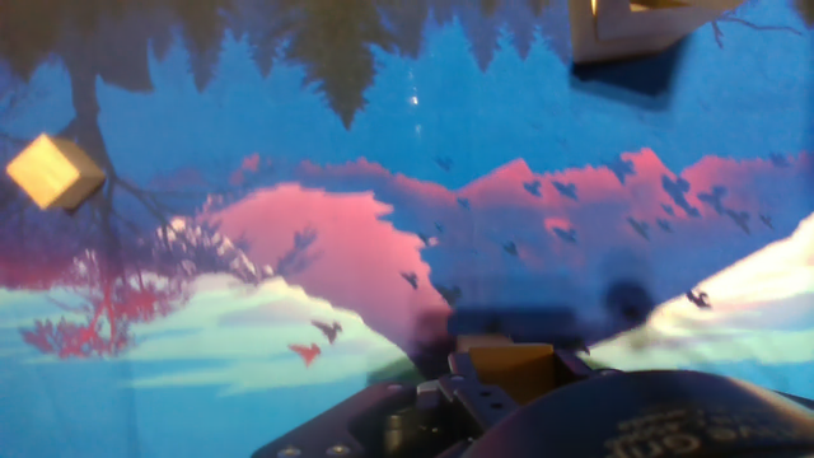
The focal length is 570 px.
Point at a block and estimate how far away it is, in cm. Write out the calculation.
Position in the image: (55, 172)
Edges: (31, 197), (81, 149)
Size in the image = √((81 - 31)² + (197 - 149)²) = 69 px
True size ≈ 3.8 cm
Depth = focal length × true size / size in the image = 570 × 3.8 / 69 = 31.4 cm
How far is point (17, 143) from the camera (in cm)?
35.2
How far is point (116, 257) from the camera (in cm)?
35.6
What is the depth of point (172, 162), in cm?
35.2
